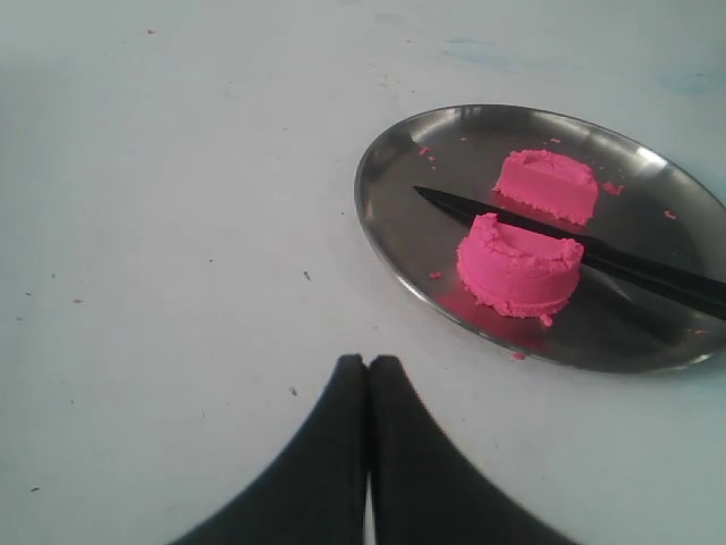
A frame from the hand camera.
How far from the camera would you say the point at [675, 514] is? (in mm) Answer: Roughly 234 mm
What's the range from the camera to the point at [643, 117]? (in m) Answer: Roughly 0.519 m
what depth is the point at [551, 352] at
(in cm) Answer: Roughly 29.4 cm
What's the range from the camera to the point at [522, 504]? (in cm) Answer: Roughly 23.2 cm
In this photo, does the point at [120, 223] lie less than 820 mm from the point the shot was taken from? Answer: Yep
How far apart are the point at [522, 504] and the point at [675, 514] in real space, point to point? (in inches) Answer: Roughly 2.6 in
